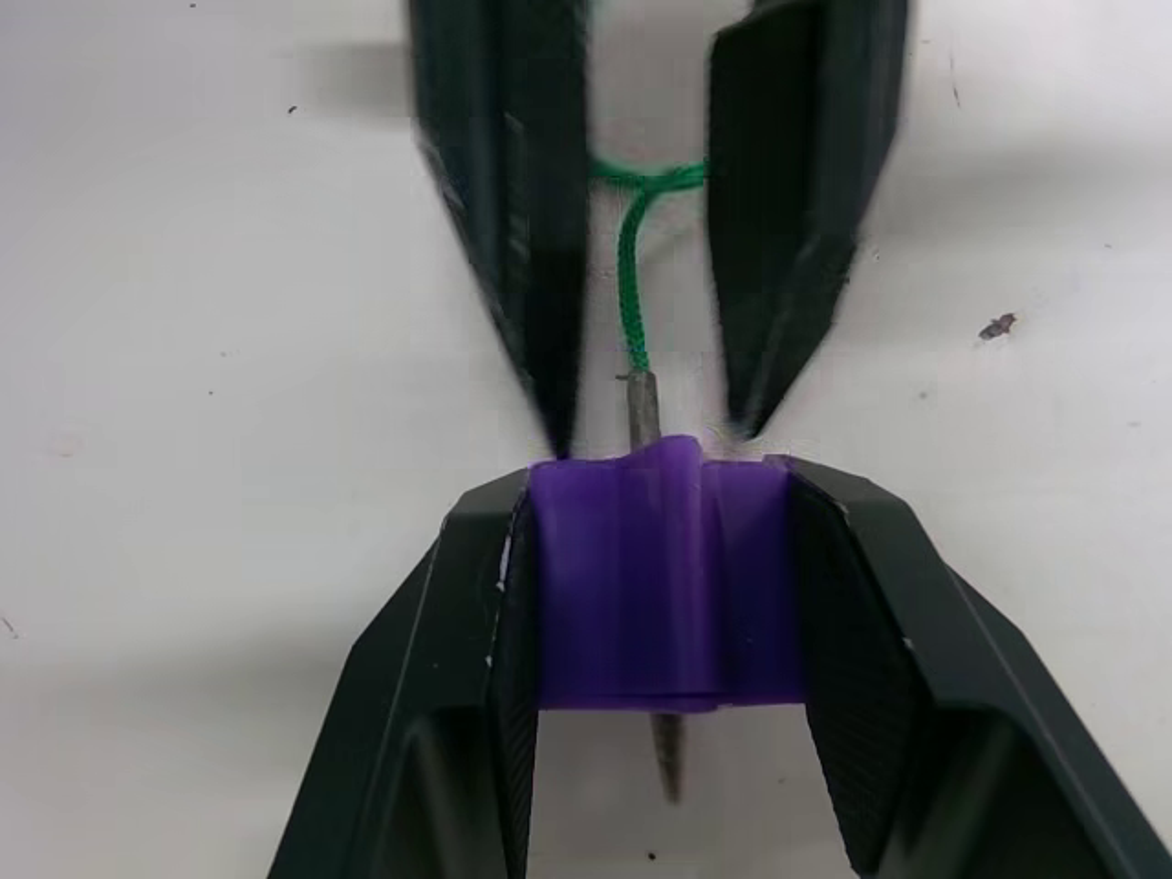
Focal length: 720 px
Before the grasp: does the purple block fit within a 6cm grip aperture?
Yes.
